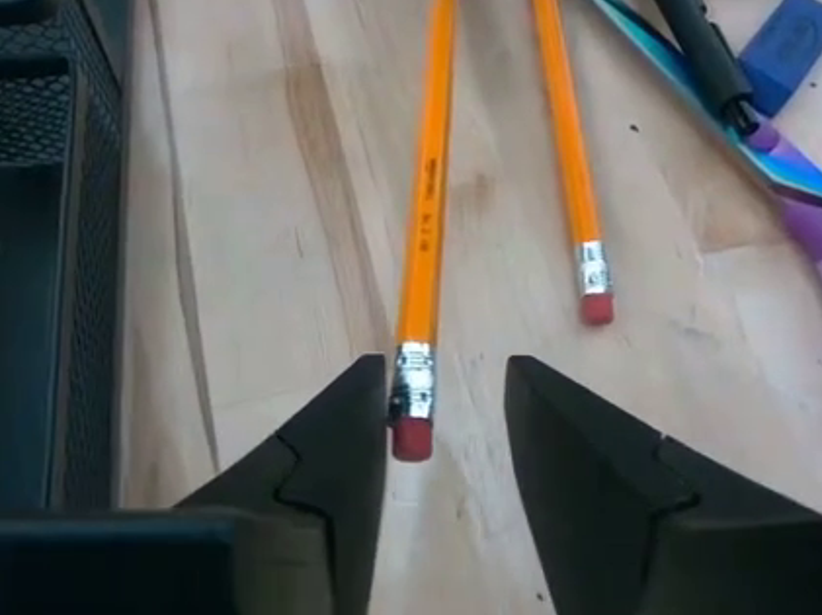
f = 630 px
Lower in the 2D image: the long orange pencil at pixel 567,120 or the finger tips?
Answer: In the 2D image, the finger tips appear lower than the long orange pencil at pixel 567,120.
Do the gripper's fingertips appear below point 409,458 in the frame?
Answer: No.
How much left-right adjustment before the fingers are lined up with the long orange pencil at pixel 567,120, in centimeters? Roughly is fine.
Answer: It's 4 cm right.
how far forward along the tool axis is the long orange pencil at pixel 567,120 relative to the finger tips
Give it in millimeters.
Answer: Approximately 86 mm.
